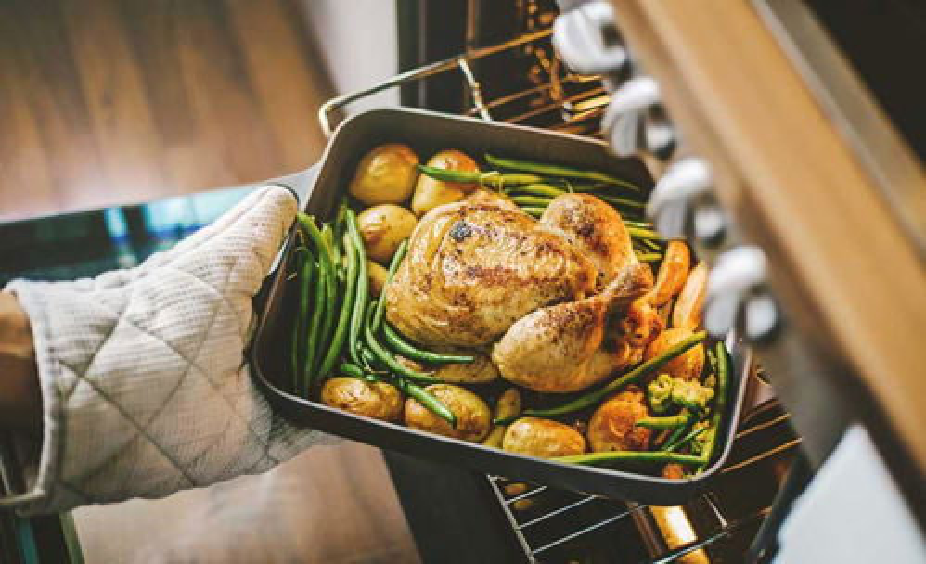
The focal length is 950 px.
What depth would a depth sensor at the camera report for the golden potato at pixel (459, 407) in inches? Tell me briefly.
25.8 in, roughly.
What depth would a depth sensor at the camera report for the oven dial at pixel (741, 295) in inches? Tell me briefly.
17.2 in, roughly.
What depth would a depth sensor at the camera report for the chicken breast at pixel (481, 275) in inches? Tell me briefly.
25.4 in, roughly.
What depth would a depth sensor at the camera report for the surface at (808, 195) in inches? Tell me briefly.
16.6 in, roughly.
What depth would a depth sensor at the camera report for the green bean at pixel (620, 379) in inches? Tell me briefly.
26.2 in, roughly.
What depth would a depth sensor at the camera report for the surface at (372, 461) in inches? Tell me briefly.
35.6 in, roughly.
